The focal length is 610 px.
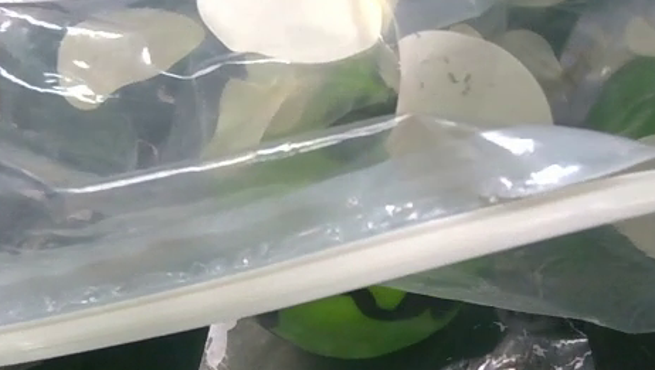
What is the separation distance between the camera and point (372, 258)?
0.240 feet

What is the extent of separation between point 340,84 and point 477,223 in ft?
0.106

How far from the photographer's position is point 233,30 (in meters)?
0.099

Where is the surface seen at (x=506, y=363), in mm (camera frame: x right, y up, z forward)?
(54, -53, 177)

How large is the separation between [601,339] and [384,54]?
0.278 ft

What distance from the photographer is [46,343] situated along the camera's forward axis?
0.078 m

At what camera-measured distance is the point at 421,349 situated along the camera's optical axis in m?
0.185

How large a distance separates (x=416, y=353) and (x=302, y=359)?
35 mm

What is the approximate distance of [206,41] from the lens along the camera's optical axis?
10.0cm

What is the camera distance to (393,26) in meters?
0.091

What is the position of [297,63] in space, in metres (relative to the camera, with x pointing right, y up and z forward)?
(-0.004, 0.018, 0.094)

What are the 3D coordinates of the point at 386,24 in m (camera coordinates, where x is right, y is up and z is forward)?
(0.009, 0.024, 0.091)

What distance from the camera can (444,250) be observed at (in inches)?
2.80

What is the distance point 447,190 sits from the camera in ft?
0.247

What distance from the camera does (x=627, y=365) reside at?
0.373 ft
